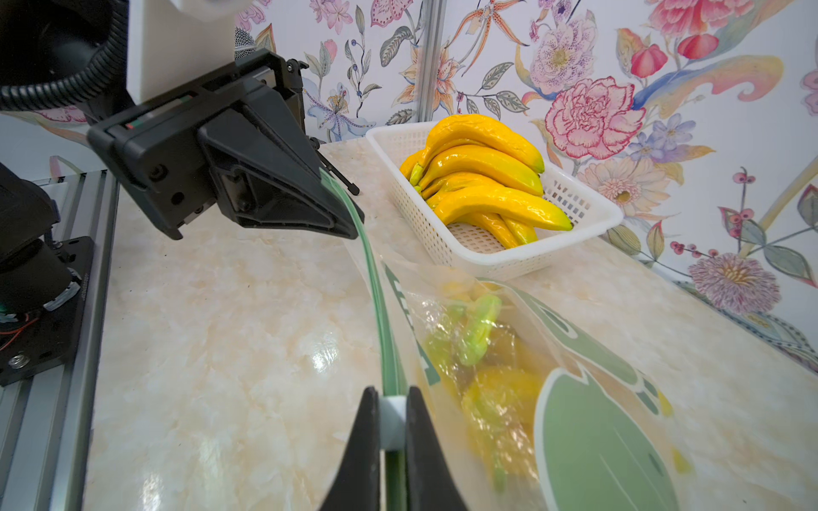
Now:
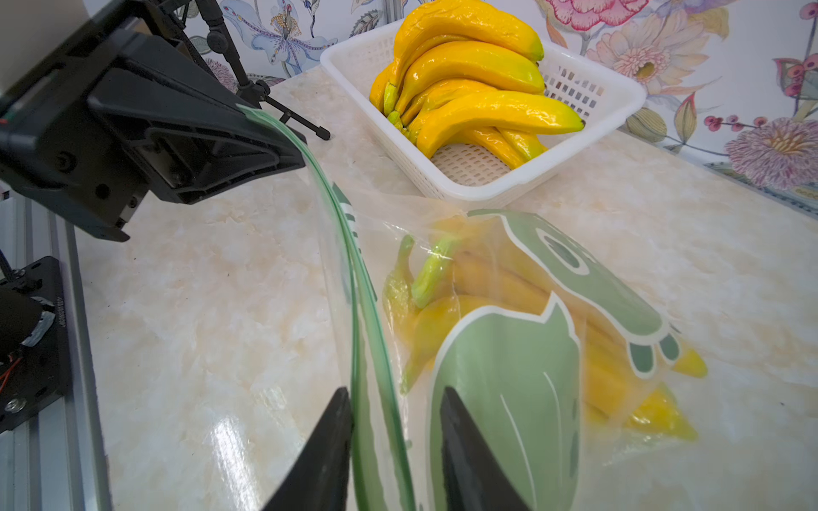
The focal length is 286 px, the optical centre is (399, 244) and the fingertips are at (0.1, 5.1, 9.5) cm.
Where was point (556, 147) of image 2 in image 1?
[548, 239]
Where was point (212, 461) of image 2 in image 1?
[197, 455]
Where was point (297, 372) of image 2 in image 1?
[297, 385]
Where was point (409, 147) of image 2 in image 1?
[431, 214]
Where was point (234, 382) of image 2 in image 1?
[234, 383]
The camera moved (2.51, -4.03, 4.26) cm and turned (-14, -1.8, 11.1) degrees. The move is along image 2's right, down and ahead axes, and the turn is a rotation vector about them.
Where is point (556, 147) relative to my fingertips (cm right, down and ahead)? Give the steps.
In image 1: (548, 239)
Lens distortion: small, but non-square pixels can throw off triangulation
Depth ~ 26.8 cm
Right of the camera ~ 14.7 cm
Down from the camera ~ -8.4 cm
Offset = (right, down, depth) - fingertips = (14.7, -8.4, 26.8) - (0.1, 5.1, 9.5) = (14.6, -13.5, 17.3) cm
Would the fingertips close on that exact spot? no
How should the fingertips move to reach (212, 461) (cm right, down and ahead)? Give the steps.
In image 1: (197, 455)
Lens distortion: small
With the camera's turn undone = (197, 455) rotated by (14, 1.8, -11.1) degrees = (268, 387)
Parallax in y = 387 - 461 = -74 px
Pixels from centre = 387 - 244 = 143 px
Depth = (focal length * move down - pixels from centre * move ahead) / parallax = (286 * (-4.03) - 143 * 4.26) / (-74) = (-1152.58 - 609.18) / (-74) = -1761.76 / (-74) = 23.8 cm
Right of the camera ~ -15.6 cm
Down from the camera ~ 16.9 cm
Offset = (right, down, depth) - fingertips = (-15.6, 16.9, 23.8) - (0.1, 5.1, 9.5) = (-15.7, 11.8, 14.3) cm
Would the fingertips close on that exact spot? no
